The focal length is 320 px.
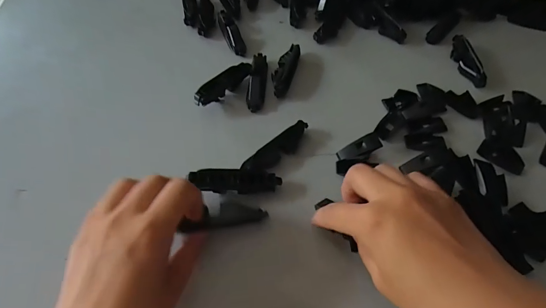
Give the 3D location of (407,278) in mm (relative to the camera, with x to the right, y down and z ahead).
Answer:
(73, 68, 176)

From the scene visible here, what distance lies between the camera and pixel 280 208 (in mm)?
274

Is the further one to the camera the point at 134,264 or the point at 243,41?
the point at 243,41

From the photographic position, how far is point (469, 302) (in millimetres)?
160

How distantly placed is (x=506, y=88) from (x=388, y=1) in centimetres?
17.5

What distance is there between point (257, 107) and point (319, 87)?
7.7cm

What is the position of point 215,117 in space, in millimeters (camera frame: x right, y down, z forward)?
(-60, -38, 338)

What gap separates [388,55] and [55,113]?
37.8 centimetres

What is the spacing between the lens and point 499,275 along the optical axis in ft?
0.547

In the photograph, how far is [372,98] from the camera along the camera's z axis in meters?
0.356

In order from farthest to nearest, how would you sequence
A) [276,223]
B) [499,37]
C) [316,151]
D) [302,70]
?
[499,37] > [302,70] > [316,151] > [276,223]

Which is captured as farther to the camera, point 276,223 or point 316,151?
point 316,151

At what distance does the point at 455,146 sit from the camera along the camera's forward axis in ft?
1.047

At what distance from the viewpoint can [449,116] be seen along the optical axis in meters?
0.344

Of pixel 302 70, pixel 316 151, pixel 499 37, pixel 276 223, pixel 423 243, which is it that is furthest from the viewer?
pixel 499 37

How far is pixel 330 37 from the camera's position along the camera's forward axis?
41.3 cm

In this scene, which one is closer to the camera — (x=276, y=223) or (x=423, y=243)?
(x=423, y=243)

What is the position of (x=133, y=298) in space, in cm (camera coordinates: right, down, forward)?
(-7.9, 8.2, 18.3)

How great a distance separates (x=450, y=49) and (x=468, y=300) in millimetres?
335

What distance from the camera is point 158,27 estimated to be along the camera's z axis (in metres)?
0.413

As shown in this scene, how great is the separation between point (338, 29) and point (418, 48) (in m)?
0.102

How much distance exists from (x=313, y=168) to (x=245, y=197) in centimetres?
7.3

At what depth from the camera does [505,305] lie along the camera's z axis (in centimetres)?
15.7
